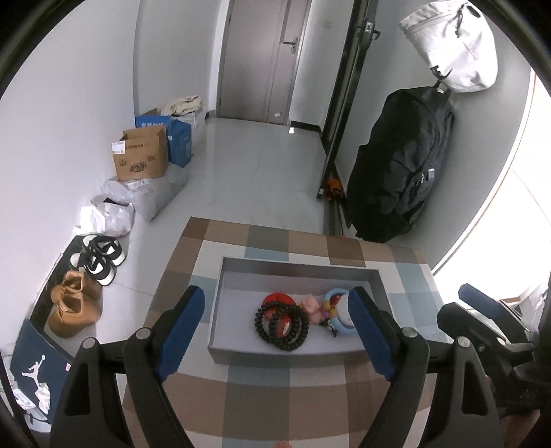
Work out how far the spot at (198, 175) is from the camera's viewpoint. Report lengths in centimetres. 121.4 centimetres
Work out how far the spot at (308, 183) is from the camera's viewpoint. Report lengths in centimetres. 133.5 centimetres
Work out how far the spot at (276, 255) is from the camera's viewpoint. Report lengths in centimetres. 30.7 centimetres
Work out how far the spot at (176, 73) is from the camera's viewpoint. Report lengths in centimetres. 114.9 centimetres
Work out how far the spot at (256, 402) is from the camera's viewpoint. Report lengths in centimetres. 16.1 centimetres
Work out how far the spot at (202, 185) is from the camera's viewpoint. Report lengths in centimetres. 114.2 centimetres
